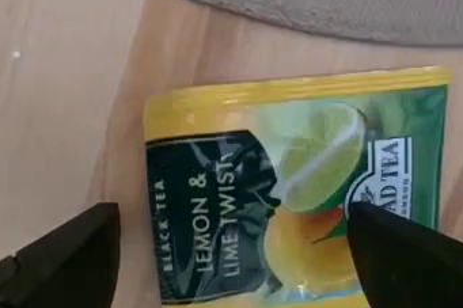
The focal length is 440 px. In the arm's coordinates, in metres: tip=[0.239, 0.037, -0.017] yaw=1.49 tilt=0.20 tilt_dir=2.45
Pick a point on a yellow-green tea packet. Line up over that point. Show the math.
Yellow-green tea packet: at (288, 198)
Spot straight below the gripper: (238, 224)
Error right in the picture ≈ 0.010 m
Error up in the picture ≈ 0.009 m
Picture right, in the arm's axes = (cos(yaw), sin(yaw)) = (cos(1.49), sin(1.49)) = (0.081, 0.997)
Picture up, in the arm's axes = (-sin(yaw), cos(yaw)) = (-0.997, 0.081)
Move = error right × picture right + error up × picture up = 0.010 × (0.081, 0.997) + 0.009 × (-0.997, 0.081) = (-0.008, 0.011) m
Target = tip + move = (0.239, 0.037) + (-0.008, 0.011) = (0.231, 0.048) m
Length of the move = √((-0.008)² + 0.011²) = 0.014 m
Lined up before the move (within 0.02 m)? 0.014 < 0.02, so yes
